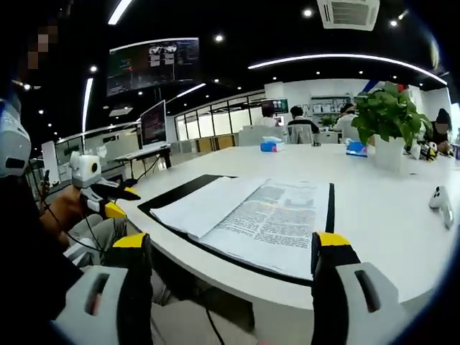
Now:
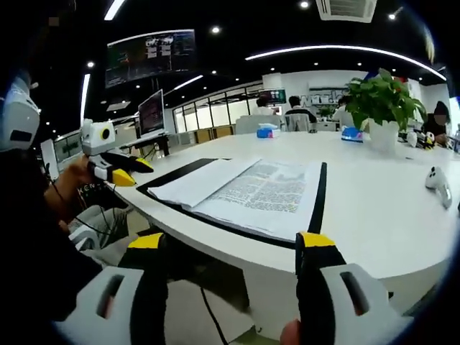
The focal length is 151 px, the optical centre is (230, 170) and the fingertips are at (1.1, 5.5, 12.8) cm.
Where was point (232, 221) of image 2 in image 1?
[243, 256]
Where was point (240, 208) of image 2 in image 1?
[250, 240]
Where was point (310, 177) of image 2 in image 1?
[319, 203]
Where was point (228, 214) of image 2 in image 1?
[238, 248]
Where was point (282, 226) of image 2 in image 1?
[295, 264]
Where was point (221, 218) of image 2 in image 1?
[232, 253]
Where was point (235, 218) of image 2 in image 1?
[245, 253]
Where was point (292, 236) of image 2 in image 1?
[305, 273]
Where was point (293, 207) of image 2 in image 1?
[305, 242]
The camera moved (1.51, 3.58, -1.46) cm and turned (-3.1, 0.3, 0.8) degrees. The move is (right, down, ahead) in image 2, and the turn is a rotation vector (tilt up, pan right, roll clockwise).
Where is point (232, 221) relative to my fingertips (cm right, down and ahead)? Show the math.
In image 1: (243, 256)
Lens distortion: too large to triangulate
Depth ≈ 19.7 cm
Right of the camera ≈ 0.2 cm
Down from the camera ≈ 6.9 cm
Offset = (right, down, depth) − fingertips = (0.2, 6.9, 19.7) − (1.1, 5.5, 12.8) = (-0.9, 1.4, 6.9) cm
If I closed now, would that point be between the fingertips? no
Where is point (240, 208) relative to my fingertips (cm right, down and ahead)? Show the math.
In image 1: (250, 240)
Lens distortion: too large to triangulate
Depth ≈ 22.5 cm
Right of the camera = (x − centre x) × depth / focal length = (240 − 230) × 22.5 / 151 = 1.5 cm
Down from the camera = (y − centre y) × depth / focal length = (208 − 170) × 22.5 / 151 = 5.7 cm
Offset = (right, down, depth) − fingertips = (1.5, 5.7, 22.5) − (1.1, 5.5, 12.8) = (0.4, 0.2, 9.7) cm
If I closed now, would that point be between the fingertips? no
